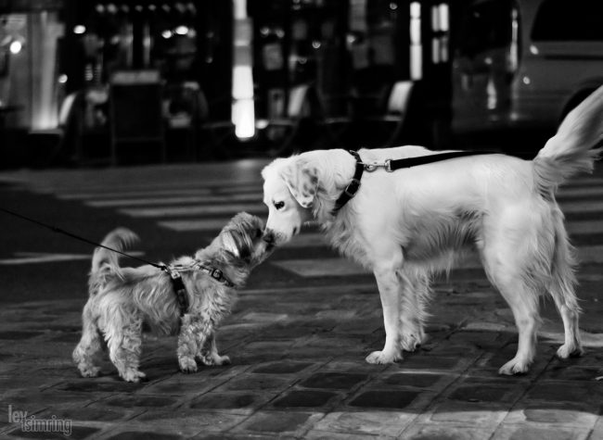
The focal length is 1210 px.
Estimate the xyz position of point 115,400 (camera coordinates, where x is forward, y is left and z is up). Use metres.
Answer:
(5.13, 0.79, -0.76)

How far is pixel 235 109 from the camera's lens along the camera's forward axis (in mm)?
21422

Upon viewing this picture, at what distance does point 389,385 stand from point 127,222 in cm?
689

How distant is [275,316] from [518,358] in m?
2.06

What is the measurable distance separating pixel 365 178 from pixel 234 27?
16.6 metres

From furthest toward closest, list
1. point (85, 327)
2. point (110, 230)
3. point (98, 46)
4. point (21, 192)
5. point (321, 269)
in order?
point (98, 46) > point (21, 192) > point (110, 230) > point (321, 269) > point (85, 327)

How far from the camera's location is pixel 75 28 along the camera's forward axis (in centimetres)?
2136

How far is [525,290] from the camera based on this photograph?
5.54 metres

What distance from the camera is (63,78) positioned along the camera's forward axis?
21.2 meters

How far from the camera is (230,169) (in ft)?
59.4

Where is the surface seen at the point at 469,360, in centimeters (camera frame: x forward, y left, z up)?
(567, -79, -66)

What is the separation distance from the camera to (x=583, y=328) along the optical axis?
639 cm

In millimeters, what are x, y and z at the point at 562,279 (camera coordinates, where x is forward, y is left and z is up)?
(5699, -1226, -279)

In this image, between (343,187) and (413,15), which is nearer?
(343,187)

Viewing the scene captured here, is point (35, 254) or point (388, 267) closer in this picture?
point (388, 267)

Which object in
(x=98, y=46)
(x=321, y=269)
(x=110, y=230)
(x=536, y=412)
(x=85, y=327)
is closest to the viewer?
(x=536, y=412)

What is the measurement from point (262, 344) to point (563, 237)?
167 centimetres

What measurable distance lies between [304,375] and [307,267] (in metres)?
3.66

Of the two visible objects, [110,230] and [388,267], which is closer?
[388,267]

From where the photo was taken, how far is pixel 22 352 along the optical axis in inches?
248

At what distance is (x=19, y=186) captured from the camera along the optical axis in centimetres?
1619

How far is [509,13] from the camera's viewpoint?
1672 centimetres

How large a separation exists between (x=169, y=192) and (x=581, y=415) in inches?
414
